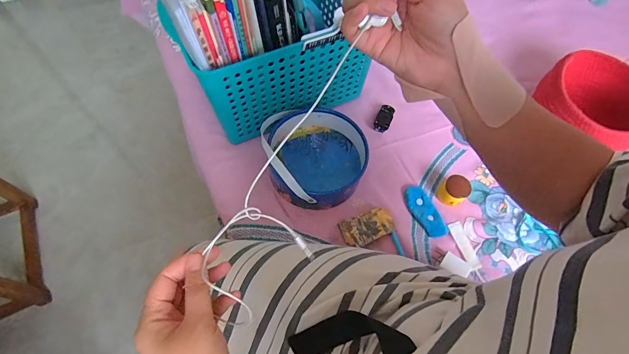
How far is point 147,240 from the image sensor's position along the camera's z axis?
113.5 cm

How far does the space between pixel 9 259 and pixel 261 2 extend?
1.25m

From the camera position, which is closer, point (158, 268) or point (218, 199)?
point (218, 199)

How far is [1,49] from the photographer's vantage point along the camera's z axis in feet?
5.41

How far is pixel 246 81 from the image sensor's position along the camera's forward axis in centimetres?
52.4

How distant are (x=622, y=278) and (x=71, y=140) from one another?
5.165ft

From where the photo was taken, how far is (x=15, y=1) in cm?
157.1

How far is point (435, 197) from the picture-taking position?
62.8cm

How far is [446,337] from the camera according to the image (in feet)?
0.95

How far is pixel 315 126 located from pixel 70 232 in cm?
92.3

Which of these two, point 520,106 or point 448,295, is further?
point 448,295

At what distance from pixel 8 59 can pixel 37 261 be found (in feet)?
4.19

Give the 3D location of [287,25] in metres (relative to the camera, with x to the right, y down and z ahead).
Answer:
(-0.044, -0.250, 0.550)

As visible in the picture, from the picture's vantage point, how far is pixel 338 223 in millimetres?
594

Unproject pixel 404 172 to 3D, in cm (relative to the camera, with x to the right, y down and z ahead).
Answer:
(17.7, -0.8, 65.6)

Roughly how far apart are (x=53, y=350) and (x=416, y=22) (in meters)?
1.23

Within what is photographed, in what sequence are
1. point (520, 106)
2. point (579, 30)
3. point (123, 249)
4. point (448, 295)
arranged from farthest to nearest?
point (123, 249), point (579, 30), point (448, 295), point (520, 106)

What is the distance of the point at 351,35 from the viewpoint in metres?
0.29

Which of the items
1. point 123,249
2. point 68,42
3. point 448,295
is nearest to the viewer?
point 448,295

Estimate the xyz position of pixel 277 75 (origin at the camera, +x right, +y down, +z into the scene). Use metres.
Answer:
(-0.060, -0.165, 0.545)

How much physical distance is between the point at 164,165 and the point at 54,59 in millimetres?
1185

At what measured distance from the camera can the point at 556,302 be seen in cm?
22.7

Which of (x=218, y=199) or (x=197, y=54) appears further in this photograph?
(x=218, y=199)
